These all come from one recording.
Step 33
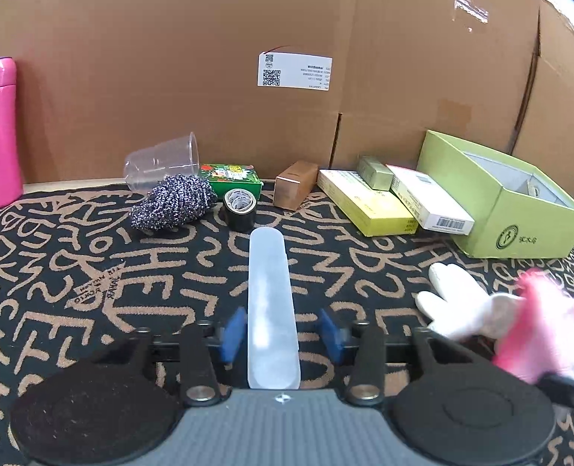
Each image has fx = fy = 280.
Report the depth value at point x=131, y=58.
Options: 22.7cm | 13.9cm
22.7cm
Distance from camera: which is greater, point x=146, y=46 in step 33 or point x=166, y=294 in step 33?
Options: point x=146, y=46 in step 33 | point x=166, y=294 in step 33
point x=146, y=46 in step 33
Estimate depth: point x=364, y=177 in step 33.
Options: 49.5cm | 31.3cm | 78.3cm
31.3cm
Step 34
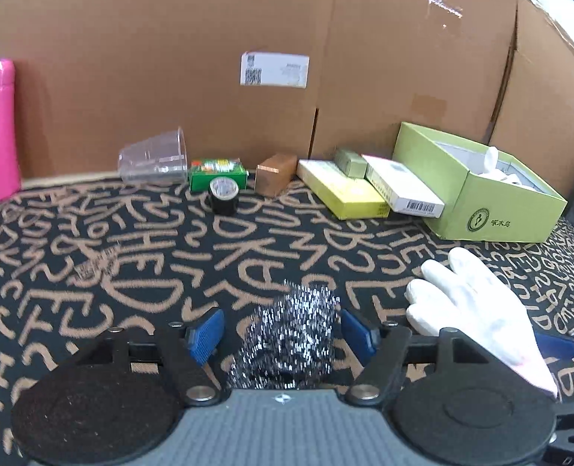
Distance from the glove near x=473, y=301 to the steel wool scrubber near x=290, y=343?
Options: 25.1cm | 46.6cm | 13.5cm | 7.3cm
13.5cm
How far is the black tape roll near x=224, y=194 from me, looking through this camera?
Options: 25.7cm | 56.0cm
25.7cm
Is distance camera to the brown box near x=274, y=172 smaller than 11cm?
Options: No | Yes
No
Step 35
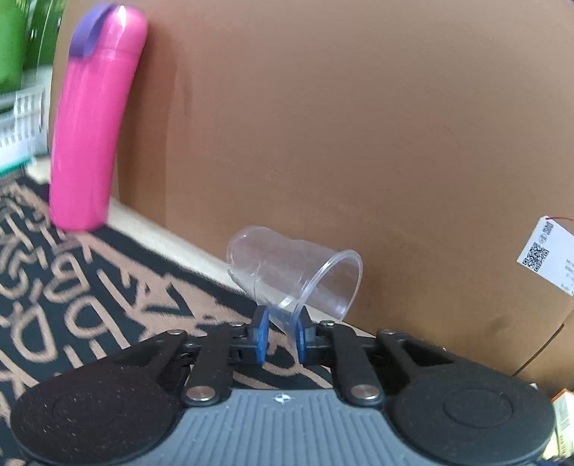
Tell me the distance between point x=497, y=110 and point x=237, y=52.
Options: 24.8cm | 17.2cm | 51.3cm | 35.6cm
17.2cm
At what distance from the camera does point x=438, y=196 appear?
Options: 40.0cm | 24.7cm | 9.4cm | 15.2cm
15.2cm
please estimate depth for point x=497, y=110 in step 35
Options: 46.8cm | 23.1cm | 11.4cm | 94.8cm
11.4cm
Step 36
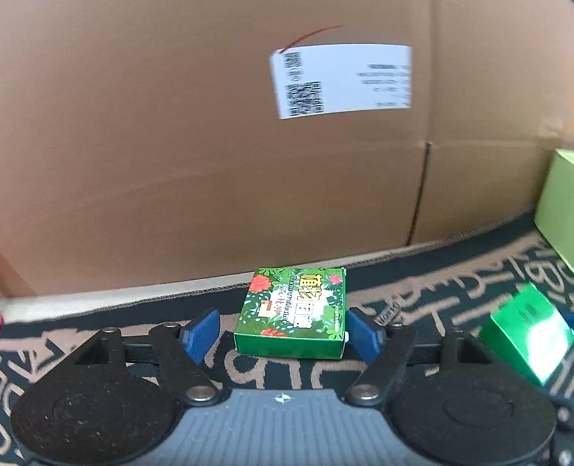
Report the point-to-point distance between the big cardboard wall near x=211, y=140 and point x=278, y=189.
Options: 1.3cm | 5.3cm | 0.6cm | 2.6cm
5.3cm
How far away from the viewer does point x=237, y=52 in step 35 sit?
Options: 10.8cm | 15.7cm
15.7cm
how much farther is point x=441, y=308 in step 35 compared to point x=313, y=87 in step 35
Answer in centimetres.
2.8cm
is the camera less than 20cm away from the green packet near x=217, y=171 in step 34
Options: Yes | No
No
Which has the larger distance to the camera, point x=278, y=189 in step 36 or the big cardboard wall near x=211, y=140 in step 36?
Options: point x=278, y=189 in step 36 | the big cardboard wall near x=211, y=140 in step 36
point x=278, y=189 in step 36
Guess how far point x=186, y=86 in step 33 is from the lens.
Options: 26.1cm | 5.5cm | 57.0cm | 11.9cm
26.1cm
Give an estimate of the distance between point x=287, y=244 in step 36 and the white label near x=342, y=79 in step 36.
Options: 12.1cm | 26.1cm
12.1cm
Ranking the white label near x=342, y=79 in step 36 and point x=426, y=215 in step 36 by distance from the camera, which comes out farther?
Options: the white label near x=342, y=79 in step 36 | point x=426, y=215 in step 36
point x=426, y=215 in step 36
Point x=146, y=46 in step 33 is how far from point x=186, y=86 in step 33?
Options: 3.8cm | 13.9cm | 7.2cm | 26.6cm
7.2cm
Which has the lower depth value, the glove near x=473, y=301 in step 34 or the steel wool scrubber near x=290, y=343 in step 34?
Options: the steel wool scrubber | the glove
the steel wool scrubber
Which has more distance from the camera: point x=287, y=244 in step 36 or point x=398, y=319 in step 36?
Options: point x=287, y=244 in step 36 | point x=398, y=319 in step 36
point x=287, y=244 in step 36
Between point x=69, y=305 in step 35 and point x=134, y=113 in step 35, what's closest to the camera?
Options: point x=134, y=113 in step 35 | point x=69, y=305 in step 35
point x=69, y=305 in step 35
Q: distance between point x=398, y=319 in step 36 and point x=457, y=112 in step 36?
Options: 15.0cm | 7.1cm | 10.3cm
15.0cm
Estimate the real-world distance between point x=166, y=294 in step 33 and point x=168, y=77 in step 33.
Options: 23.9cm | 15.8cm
23.9cm
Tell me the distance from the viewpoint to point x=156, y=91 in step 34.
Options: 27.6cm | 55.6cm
27.6cm
